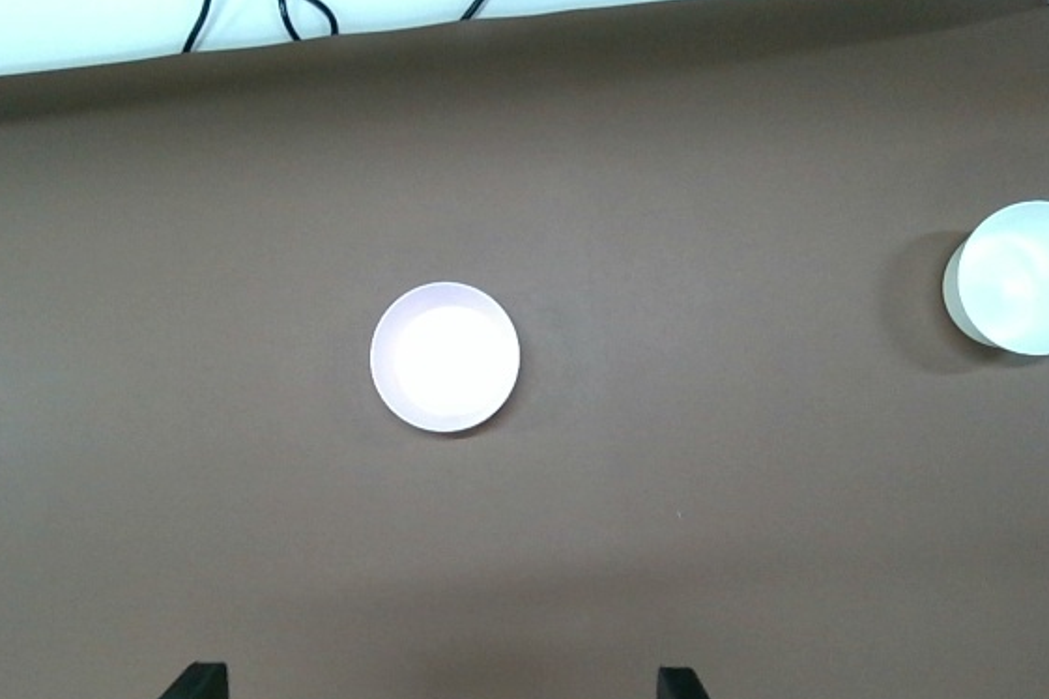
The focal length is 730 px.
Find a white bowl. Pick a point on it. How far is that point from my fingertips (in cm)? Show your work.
Where the fingertips would meet: pixel (446, 680), depth: about 16.4 cm
White bowl: pixel (1021, 279), depth: about 57.8 cm
Ahead = object depth - fingertip depth = 57.8 - 16.4 = 41.4 cm
Right of the fingertips: about 43.7 cm
Down from the fingertips: about -16.4 cm
Straight-line distance = sqrt(ahead^2 + right^2 + down^2) = sqrt(41.4^2 + 43.7^2 + (-16.4)^2) = 62.4 cm
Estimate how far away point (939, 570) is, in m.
0.586
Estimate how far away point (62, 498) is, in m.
0.634
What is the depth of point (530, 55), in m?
0.618
